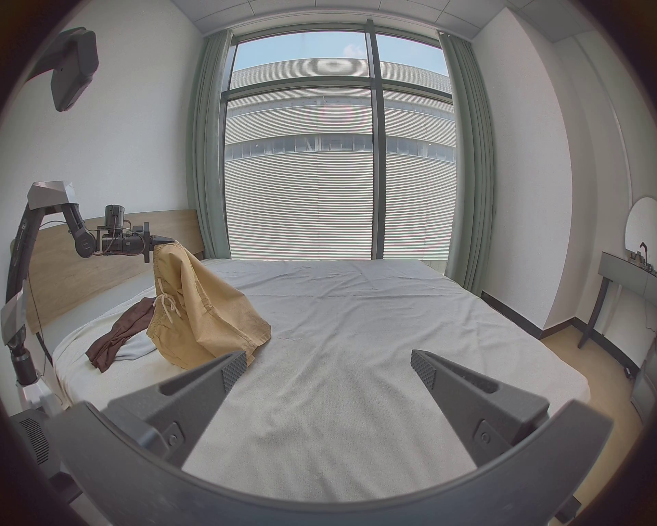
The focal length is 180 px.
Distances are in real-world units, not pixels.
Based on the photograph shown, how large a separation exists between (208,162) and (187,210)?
45.2 cm

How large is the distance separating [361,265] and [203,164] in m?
1.59

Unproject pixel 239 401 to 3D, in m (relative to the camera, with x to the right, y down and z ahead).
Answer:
(-0.201, 0.313, 0.313)

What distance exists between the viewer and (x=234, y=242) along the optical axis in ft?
5.18

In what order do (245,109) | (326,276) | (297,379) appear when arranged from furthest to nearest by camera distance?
(245,109), (326,276), (297,379)

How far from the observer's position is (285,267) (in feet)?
4.12

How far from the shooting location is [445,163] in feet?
4.28

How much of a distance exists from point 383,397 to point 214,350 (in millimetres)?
441

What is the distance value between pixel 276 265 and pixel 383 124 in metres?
1.45

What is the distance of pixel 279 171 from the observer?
56.74 inches

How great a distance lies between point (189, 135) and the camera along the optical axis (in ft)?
3.74

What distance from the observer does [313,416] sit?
0.29m

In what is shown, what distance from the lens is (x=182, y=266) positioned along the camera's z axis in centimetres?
39.3

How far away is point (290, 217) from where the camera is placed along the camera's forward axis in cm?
154.3

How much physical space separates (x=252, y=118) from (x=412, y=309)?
1983 millimetres

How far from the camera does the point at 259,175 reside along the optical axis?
4.741 feet

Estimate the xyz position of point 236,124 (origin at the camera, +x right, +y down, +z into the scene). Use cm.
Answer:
(-87.9, -132.9, 131.1)

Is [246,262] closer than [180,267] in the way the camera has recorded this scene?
No

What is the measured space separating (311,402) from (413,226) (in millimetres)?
1528

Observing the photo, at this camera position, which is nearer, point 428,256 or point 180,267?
point 180,267

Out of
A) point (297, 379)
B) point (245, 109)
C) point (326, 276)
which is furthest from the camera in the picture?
point (245, 109)

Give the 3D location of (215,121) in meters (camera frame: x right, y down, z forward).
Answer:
(-0.987, -1.246, 1.125)

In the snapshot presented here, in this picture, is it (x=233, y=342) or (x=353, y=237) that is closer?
(x=233, y=342)
